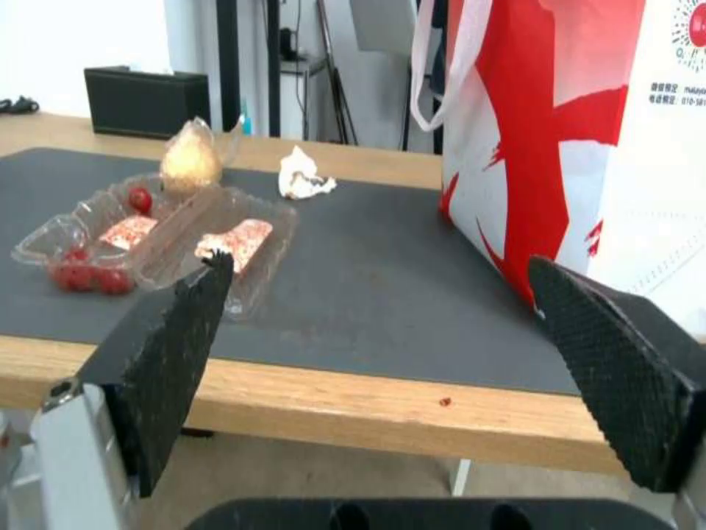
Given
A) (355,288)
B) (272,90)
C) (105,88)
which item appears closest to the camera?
(355,288)

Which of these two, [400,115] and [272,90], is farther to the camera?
[400,115]

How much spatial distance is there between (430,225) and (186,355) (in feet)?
1.470

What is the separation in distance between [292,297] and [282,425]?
0.348 feet

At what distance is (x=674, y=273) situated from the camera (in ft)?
1.031

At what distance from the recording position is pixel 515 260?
0.353m

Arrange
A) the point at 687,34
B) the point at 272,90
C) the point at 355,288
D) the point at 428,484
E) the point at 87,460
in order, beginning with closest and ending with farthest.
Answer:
1. the point at 87,460
2. the point at 687,34
3. the point at 355,288
4. the point at 428,484
5. the point at 272,90

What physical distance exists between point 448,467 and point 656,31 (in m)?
1.121

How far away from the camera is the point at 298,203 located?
1.746 feet

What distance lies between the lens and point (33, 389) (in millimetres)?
264

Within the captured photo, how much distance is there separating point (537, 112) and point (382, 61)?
2749mm

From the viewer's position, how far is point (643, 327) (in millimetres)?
82

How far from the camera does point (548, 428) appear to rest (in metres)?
0.264

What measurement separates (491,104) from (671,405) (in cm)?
30.3

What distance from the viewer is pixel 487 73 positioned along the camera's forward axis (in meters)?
0.332

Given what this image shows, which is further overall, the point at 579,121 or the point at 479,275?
the point at 479,275

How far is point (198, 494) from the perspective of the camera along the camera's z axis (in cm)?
103.7

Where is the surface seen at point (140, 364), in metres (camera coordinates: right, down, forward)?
(-0.046, 0.017, 0.077)

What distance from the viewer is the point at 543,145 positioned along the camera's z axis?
0.298 metres

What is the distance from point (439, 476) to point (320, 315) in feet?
3.251

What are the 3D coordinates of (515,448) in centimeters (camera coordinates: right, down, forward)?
(12.1, 10.6, 27.1)

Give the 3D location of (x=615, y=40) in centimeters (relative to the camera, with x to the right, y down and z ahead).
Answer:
(18.4, -11.7, 25.3)

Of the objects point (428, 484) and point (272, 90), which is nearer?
point (428, 484)
